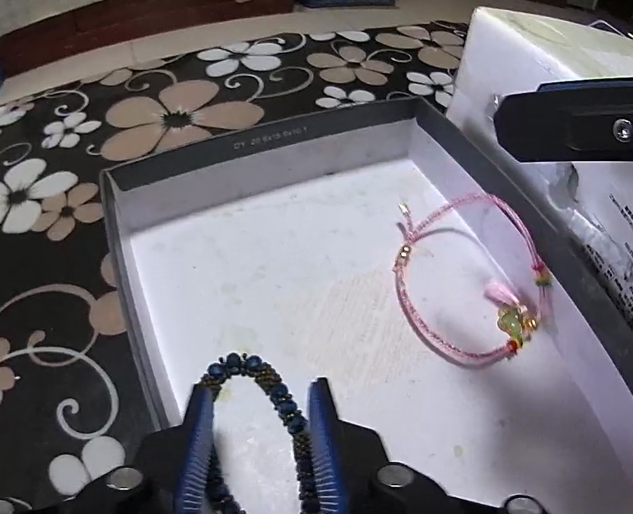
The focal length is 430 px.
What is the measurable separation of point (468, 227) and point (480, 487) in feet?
0.418

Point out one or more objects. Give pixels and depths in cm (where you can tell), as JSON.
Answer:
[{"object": "dark blue beaded bracelet", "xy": [300, 457]}, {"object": "white floor", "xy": [284, 276], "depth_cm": 18.4}, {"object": "green charm", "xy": [511, 323], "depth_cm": 17.8}]

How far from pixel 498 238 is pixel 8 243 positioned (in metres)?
0.252

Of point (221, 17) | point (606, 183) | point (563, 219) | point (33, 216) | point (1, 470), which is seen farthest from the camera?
point (221, 17)

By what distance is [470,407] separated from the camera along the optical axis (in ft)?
0.506

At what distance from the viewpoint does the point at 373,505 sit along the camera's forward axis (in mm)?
70

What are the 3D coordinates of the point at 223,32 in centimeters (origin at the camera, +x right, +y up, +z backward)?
(-30.0, 79.2, -134.1)

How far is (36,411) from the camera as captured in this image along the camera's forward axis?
137 mm

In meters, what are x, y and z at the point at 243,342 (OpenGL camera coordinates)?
(-0.028, -0.033, -0.163)

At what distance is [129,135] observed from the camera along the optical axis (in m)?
0.247

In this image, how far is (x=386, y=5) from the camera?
1.662 metres

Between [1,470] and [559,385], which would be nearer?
[1,470]

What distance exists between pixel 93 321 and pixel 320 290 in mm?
99

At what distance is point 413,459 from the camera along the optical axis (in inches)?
5.51

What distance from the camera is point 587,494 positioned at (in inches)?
5.19

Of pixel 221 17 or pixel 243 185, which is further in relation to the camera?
pixel 221 17

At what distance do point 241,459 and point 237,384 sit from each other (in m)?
0.029

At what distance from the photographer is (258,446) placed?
0.138 m
